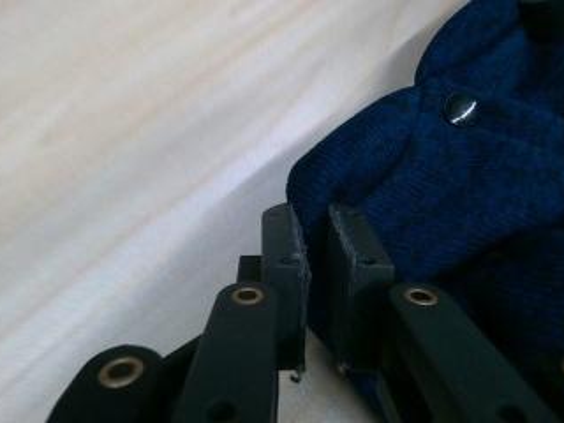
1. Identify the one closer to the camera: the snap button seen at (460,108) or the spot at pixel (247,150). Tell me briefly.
The snap button seen at (460,108), I think.
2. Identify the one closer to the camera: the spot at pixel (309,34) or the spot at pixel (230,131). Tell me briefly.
The spot at pixel (230,131), I think.
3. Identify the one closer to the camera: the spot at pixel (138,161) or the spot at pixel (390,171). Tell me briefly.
The spot at pixel (390,171), I think.
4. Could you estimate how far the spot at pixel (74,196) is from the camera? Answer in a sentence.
The camera is 13.7 centimetres from the spot at pixel (74,196).
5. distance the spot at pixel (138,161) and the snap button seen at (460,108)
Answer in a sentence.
It's about 11.6 centimetres.
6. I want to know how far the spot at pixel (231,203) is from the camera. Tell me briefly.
Roughly 14.3 centimetres.
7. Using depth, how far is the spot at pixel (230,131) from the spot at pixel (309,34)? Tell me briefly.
approx 6.8 centimetres
